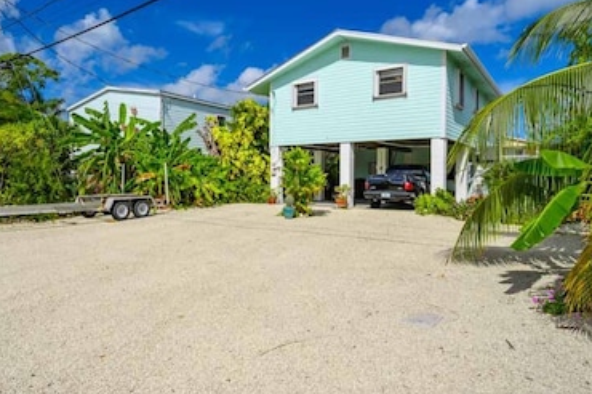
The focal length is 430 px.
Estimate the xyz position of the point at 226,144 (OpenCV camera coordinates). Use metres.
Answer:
(-3.22, -2.38, 18.95)

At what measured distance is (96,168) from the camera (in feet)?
47.9

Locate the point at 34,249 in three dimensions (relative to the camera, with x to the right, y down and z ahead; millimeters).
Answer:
(-5050, 990, 7816)

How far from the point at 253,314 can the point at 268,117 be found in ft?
53.0

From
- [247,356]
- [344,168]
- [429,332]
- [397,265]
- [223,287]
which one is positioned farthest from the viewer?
[344,168]

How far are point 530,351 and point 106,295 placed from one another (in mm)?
4497

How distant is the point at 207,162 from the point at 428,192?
8450mm

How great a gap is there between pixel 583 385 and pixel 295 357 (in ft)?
6.91

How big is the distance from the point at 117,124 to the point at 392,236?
34.4ft

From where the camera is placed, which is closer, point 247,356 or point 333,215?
point 247,356

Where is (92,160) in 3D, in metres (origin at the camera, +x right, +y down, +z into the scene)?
(-7.26, -1.29, 14.42)

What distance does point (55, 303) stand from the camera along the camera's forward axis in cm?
480

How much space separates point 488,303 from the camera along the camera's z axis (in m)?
5.35

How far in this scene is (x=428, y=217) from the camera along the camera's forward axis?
13946 millimetres

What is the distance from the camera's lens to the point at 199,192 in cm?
1595

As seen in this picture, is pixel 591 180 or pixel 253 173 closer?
pixel 591 180

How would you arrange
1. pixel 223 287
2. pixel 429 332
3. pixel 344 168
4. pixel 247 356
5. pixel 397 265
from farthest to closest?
pixel 344 168 → pixel 397 265 → pixel 223 287 → pixel 429 332 → pixel 247 356

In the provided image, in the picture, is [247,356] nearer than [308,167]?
Yes

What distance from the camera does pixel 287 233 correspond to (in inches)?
405

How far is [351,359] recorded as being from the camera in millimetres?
3696

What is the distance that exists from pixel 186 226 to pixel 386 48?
9690 mm

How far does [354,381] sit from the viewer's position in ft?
10.9

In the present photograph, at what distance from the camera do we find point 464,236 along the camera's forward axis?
5924 mm
